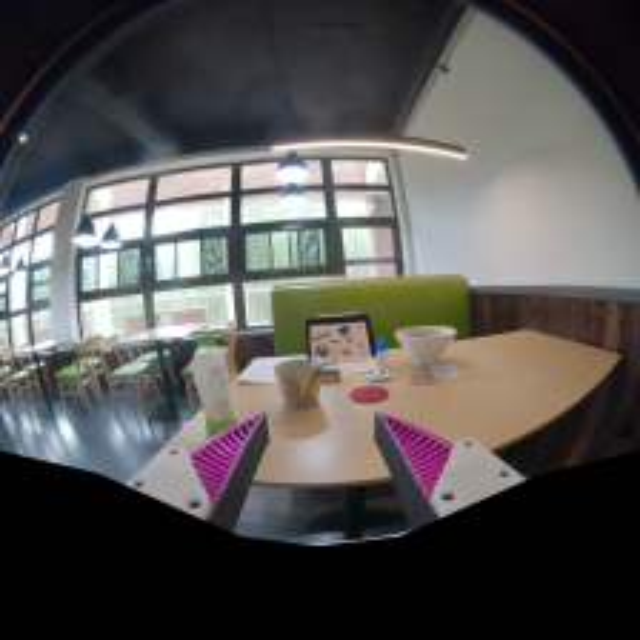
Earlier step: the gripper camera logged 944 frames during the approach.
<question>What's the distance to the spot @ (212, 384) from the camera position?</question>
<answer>0.35 m</answer>
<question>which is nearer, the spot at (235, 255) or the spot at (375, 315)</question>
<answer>The spot at (375, 315)</answer>
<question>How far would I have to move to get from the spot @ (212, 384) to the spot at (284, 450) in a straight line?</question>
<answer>0.15 m</answer>
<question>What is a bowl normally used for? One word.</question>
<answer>Eating</answer>
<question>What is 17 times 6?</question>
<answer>17 times 6 is 102.</answer>
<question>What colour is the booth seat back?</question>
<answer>The booth seat back is green.</answer>
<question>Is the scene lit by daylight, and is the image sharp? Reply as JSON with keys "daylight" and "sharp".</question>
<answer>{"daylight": true, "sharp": false}</answer>
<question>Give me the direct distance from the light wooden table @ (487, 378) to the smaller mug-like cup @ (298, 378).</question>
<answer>0.47 m</answer>
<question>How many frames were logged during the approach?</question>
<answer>The camera logged 944 frames during the approach.</answer>
